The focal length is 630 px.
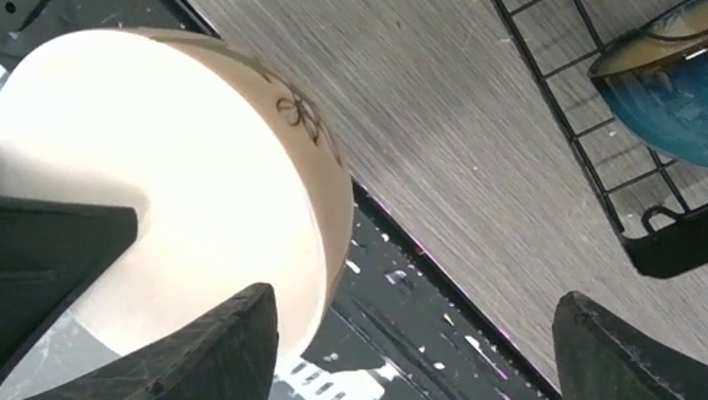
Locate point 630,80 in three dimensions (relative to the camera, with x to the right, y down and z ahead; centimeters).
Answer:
(10.2, -4.5, 22.2)

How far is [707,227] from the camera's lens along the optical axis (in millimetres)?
294

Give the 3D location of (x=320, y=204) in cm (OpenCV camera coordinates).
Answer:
(-0.8, 0.1, 17.0)

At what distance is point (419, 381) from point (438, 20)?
8.97 inches

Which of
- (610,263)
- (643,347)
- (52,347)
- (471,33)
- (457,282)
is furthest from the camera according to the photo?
(52,347)

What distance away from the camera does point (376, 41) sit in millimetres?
344

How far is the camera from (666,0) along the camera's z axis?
1.002 feet

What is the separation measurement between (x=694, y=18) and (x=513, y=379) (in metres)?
0.239

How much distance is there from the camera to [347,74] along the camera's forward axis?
0.354 meters

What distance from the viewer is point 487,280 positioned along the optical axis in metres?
0.375

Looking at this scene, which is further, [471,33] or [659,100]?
[471,33]

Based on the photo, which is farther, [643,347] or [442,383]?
[442,383]

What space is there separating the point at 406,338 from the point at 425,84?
0.531 feet

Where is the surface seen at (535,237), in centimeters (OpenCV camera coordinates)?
(10.8, 2.2, 35.9)

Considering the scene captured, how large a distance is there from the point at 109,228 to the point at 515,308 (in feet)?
0.799

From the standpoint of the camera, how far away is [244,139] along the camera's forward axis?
17.4 cm

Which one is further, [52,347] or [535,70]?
[52,347]

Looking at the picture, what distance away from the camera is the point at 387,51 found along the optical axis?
13.56 inches

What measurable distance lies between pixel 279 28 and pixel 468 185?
0.137 metres

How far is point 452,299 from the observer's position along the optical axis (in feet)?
1.268

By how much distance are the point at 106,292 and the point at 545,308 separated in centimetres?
25.1

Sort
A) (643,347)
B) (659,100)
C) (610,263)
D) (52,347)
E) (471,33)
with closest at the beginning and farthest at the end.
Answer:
(643,347) → (659,100) → (471,33) → (610,263) → (52,347)

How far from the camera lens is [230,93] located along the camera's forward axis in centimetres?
16.3
